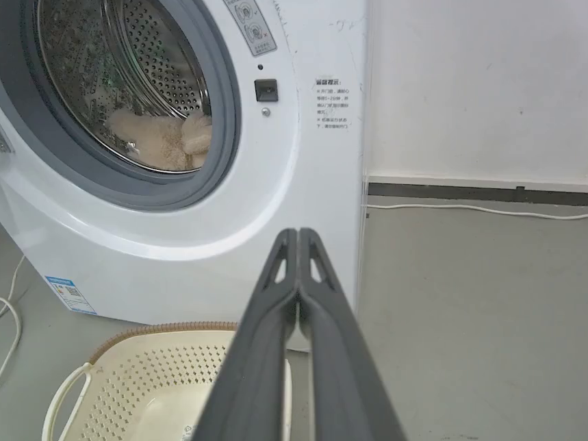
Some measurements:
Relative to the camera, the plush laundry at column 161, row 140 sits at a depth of 563 mm.
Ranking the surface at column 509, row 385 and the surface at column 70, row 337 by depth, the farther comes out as the surface at column 70, row 337.
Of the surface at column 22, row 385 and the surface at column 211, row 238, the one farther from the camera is the surface at column 22, row 385.
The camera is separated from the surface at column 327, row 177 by 357 mm.
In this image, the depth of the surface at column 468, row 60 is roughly 727 mm.
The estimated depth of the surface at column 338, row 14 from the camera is 263 mm.
